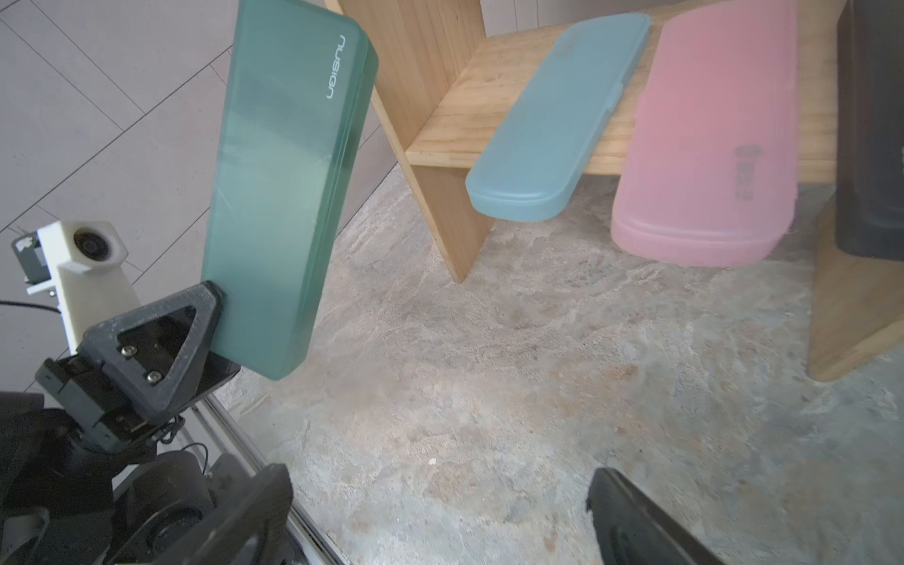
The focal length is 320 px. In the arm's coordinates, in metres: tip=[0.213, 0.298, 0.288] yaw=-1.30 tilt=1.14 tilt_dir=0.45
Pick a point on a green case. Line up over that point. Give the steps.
Green case: pixel (288, 186)
Where the gripper would land: (544, 532)
Offset right in the picture ≈ -0.084 m
Offset up in the picture ≈ 0.142 m
Picture right, in the arm's axes = (cos(yaw), sin(yaw)) = (cos(-1.30), sin(-1.30)) = (0.267, -0.964)
Picture up, in the arm's axes = (-sin(yaw), cos(yaw)) = (0.964, 0.267)
Move = offset right * picture right + offset up * picture up = -0.084 * (0.267, -0.964) + 0.142 * (0.964, 0.267) = (0.114, 0.119) m
New position = tip + move = (0.213, 0.298) + (0.114, 0.119) = (0.327, 0.417) m
Length of the move = sqrt(0.114^2 + 0.119^2) = 0.165 m
Lined up before moving (within 0.02 m)? 0.165 >= 0.02, so no
